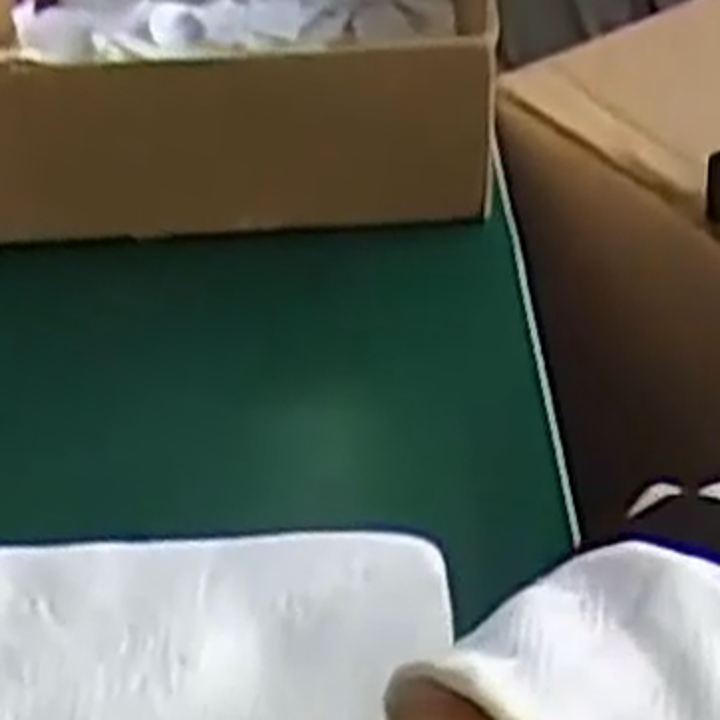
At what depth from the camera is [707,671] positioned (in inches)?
10.52

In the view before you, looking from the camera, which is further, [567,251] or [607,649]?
[567,251]

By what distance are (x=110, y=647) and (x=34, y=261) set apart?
18.3 cm

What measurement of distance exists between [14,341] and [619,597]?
12.08 inches

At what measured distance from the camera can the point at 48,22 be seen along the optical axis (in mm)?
622

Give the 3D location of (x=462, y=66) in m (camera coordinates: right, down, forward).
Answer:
(0.033, -0.095, 0.498)

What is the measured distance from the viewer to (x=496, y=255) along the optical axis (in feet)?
1.712

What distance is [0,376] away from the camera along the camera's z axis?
21.32 inches

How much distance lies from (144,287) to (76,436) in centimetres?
6.4

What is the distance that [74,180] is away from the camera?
53.2 cm

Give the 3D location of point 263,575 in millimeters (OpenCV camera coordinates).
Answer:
(-25, 56, 399)

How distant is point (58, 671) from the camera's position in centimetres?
38.1

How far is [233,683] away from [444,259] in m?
0.194

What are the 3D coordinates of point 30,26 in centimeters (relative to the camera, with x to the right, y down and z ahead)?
(-13.7, -13.9, 62.2)

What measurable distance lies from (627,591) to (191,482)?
293 millimetres

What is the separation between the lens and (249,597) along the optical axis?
39.4 cm

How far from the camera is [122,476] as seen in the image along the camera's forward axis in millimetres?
556

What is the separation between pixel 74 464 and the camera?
553 millimetres
